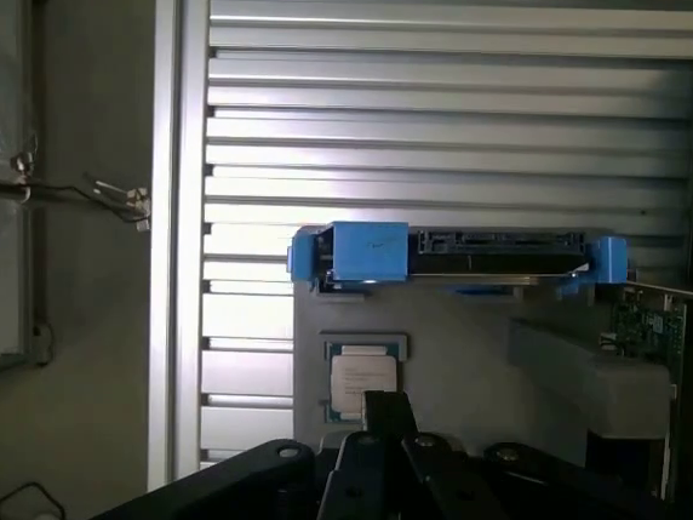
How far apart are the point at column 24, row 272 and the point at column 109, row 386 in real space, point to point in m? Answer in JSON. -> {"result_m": 0.327}
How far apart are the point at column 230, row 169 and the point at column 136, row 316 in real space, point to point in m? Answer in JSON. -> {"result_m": 0.930}
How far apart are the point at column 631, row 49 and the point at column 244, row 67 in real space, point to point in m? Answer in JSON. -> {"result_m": 0.261}
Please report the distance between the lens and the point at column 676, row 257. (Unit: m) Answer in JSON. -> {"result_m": 0.322}
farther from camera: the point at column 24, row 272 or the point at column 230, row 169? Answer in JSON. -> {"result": "point at column 24, row 272"}
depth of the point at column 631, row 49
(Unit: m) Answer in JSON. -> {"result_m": 0.321}
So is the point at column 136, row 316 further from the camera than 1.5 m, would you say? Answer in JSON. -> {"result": false}
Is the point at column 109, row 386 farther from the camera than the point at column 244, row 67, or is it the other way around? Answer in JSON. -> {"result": "point at column 109, row 386"}
